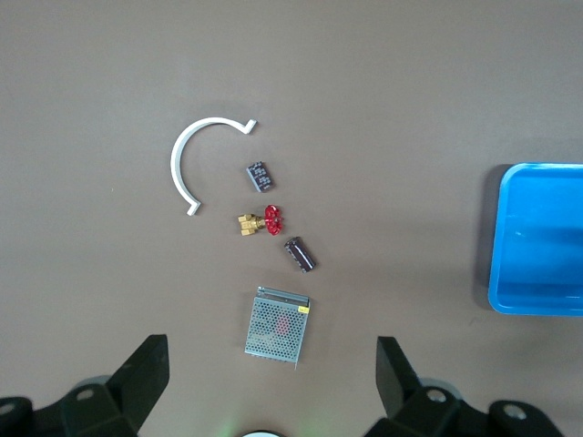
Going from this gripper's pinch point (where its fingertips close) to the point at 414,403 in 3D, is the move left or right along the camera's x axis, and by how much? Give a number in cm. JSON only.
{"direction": "right", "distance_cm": 4.5}

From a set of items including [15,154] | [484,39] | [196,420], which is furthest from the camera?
[196,420]

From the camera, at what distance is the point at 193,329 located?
0.68 m

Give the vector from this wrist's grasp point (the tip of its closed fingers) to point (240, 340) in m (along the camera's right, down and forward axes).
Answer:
(-0.094, 0.166, 0.513)

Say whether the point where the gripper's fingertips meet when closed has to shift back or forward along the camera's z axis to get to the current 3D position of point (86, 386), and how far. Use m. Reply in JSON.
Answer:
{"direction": "back", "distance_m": 0.057}

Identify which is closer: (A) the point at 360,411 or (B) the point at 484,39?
(B) the point at 484,39

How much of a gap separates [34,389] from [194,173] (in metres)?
0.56

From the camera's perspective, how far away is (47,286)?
2.212 feet

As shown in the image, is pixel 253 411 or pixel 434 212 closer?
pixel 434 212

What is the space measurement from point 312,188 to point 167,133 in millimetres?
275

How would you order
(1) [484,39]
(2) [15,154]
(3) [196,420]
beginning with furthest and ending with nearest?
1. (3) [196,420]
2. (2) [15,154]
3. (1) [484,39]

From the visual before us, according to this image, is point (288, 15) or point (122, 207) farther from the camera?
point (122, 207)

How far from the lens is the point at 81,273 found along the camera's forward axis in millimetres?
668

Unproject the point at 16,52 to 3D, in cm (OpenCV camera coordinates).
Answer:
(-48.1, -29.5, 60.9)

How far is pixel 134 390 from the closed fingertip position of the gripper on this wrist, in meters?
0.06

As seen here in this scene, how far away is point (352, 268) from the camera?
646mm

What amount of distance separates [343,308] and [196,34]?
0.55 meters

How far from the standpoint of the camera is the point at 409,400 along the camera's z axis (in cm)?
10.7

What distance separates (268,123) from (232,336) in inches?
15.85

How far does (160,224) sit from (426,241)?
19.08 inches

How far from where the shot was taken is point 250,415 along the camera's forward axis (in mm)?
700

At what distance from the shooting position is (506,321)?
2.135ft

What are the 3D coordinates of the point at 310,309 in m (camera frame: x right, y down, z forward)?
(0.030, 0.164, 0.662)

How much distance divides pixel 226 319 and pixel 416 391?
59.9cm

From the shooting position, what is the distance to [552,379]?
0.66 meters

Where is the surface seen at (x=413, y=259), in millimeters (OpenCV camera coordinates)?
(215, 67, 639)

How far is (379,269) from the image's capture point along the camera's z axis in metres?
0.65
